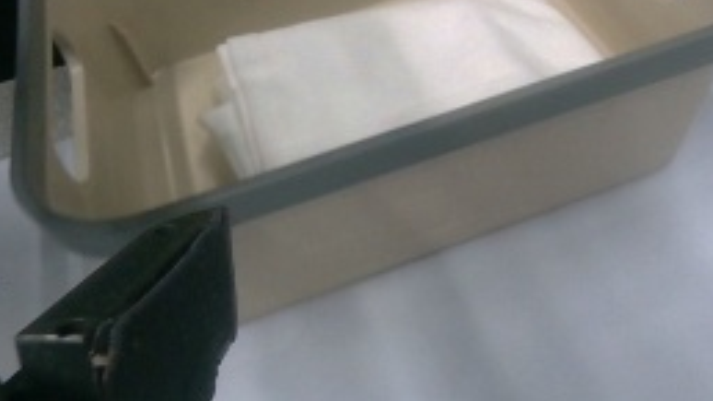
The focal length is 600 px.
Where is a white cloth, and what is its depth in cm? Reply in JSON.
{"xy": [344, 76], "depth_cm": 28.1}
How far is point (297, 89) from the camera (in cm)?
27.8
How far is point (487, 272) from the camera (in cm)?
25.1
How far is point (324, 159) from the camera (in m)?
0.180
